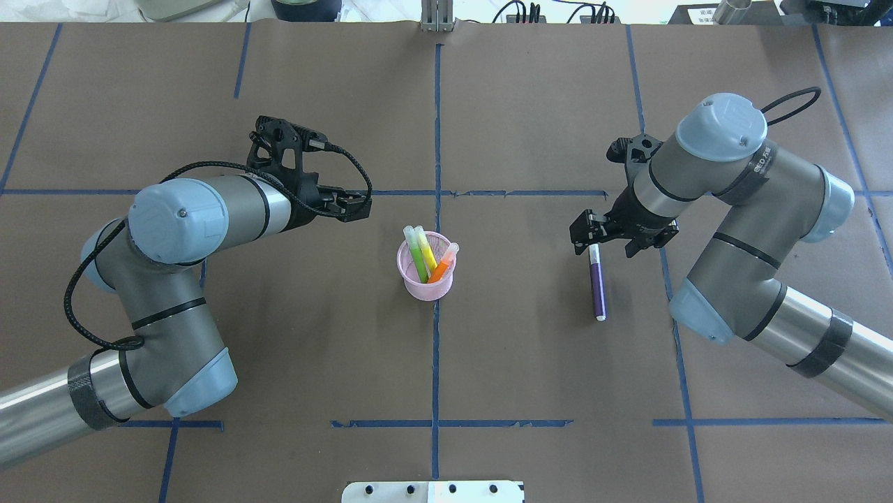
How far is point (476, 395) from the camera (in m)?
0.770
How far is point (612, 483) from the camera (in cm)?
73.1
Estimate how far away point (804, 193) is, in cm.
50.8
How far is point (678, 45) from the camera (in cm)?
102.4
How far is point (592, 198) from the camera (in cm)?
89.6
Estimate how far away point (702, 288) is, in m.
0.544
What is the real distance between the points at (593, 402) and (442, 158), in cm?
50.1
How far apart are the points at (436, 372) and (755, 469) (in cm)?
50.5
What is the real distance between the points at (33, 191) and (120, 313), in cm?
30.9
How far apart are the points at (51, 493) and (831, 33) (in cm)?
164.1
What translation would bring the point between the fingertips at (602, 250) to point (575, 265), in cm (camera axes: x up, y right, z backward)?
-2.6, -2.8, -6.2
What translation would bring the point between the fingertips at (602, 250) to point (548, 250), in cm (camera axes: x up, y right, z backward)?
0.0, -7.3, -6.7
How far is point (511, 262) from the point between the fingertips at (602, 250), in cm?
15.4
